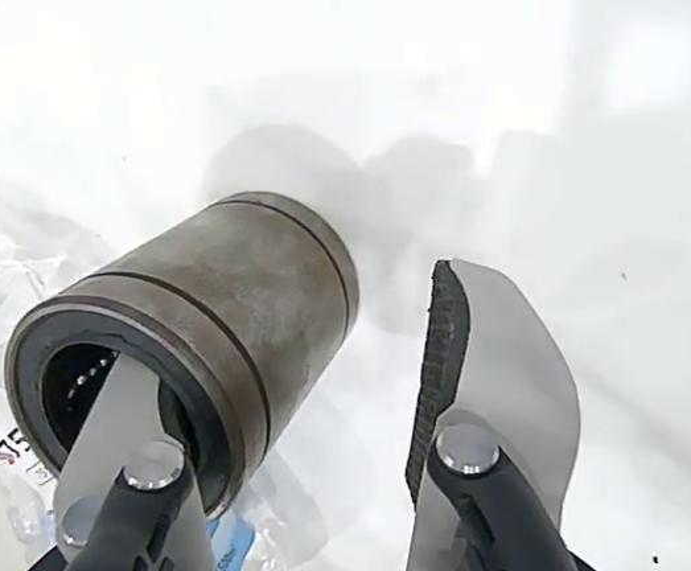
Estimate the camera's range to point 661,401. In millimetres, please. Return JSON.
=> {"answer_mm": 151}
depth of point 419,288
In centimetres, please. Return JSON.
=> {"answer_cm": 16.2}
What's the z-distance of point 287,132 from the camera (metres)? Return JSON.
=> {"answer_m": 0.157}
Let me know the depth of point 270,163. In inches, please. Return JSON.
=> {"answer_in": 6.4}
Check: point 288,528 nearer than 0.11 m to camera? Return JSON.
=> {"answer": false}
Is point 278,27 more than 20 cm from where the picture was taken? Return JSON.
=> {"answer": false}
